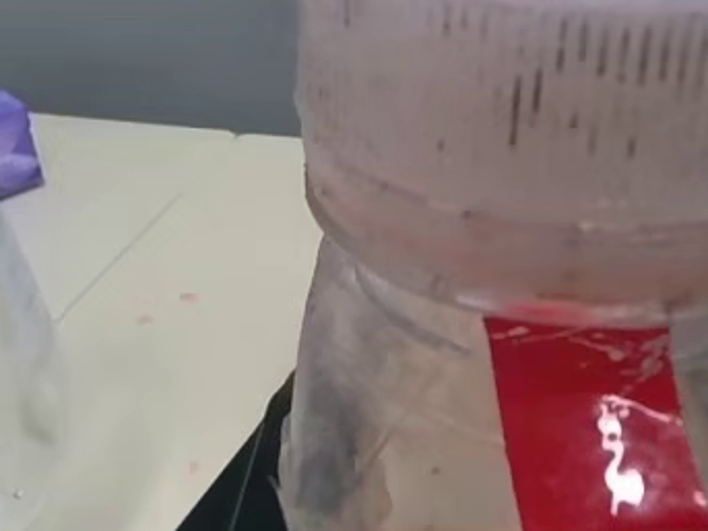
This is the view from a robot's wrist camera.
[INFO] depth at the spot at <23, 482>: 0.213 m.
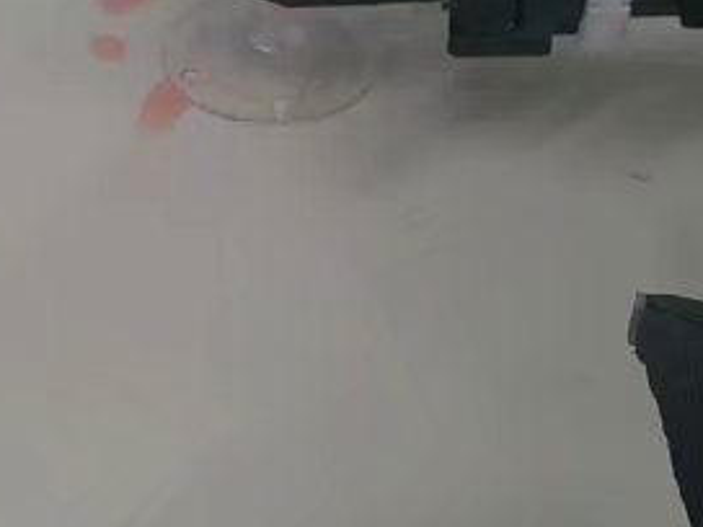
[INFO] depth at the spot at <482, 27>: 0.264 m.
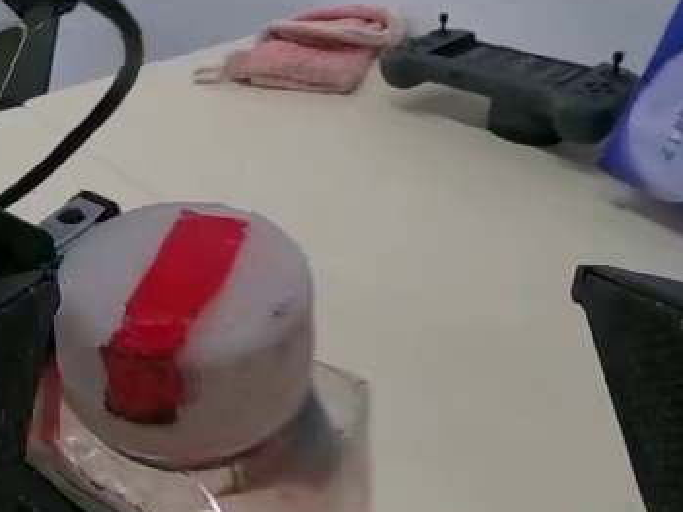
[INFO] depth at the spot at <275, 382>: 0.111 m.
